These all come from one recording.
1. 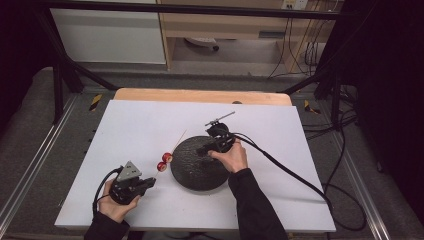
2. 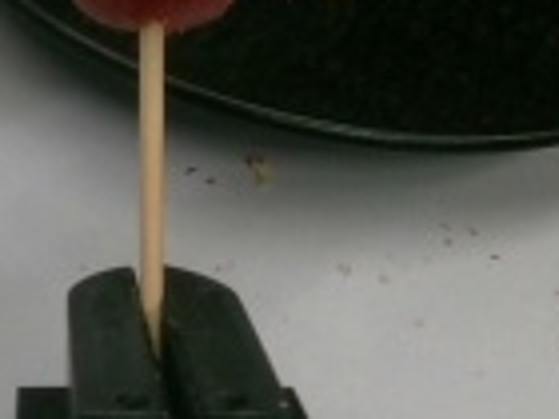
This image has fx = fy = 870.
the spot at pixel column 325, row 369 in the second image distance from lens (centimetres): 16
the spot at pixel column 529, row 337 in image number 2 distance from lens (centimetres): 18
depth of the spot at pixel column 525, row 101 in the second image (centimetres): 18
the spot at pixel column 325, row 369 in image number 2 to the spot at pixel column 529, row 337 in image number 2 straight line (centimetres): 4
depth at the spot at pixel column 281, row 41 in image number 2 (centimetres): 19
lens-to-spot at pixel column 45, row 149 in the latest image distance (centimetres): 17
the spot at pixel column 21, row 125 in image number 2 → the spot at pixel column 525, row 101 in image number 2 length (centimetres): 10
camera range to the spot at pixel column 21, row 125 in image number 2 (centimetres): 17
